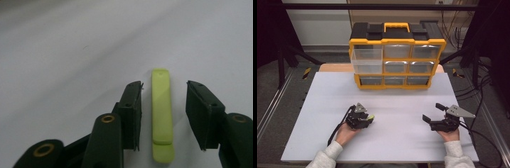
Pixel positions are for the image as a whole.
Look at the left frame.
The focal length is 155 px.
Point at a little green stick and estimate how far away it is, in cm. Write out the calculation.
Position in the image: (161, 114)
Endpoints: (151, 116), (171, 115)
Span in pixels = sqrt((171 - 151)^2 + (116 - 115)^2) = 20 px
True span ≈ 1.3 cm
Distance from the camera = focal length * true span / span in pixels = 155 * 1.3 / 20 = 10.1 cm
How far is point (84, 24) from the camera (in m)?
0.15
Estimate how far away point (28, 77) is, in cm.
12.2
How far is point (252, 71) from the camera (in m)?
0.14
